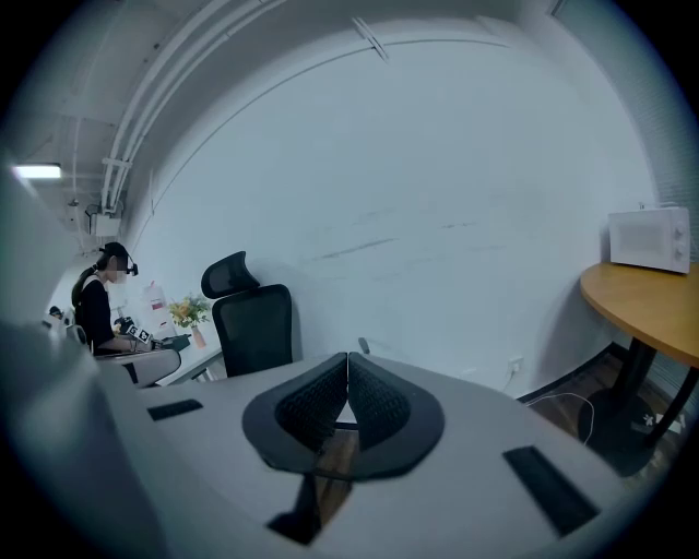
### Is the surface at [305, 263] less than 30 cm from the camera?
no

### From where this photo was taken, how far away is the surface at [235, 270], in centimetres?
approximately 57.4 cm

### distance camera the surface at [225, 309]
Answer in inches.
approximately 25.6 in

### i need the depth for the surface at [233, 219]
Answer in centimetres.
approximately 69.5 cm

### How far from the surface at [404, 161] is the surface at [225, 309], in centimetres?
approximately 97.3 cm

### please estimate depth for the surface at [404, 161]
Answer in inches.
approximately 19.7 in

